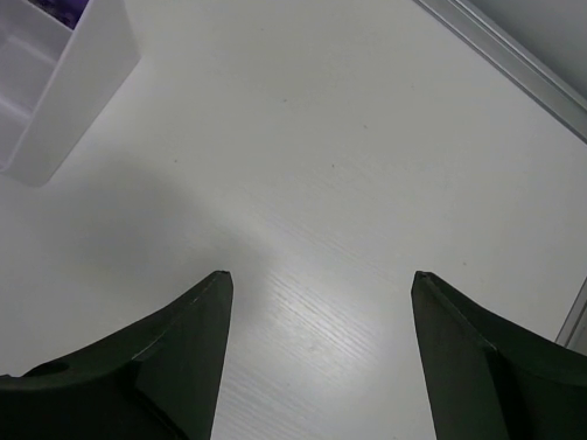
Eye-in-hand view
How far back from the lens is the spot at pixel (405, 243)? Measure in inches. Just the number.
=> 16.9
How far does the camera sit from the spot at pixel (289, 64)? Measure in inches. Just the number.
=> 16.7
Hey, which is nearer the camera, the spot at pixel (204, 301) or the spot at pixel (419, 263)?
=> spot at pixel (204, 301)
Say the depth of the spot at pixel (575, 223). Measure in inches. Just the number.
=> 18.2
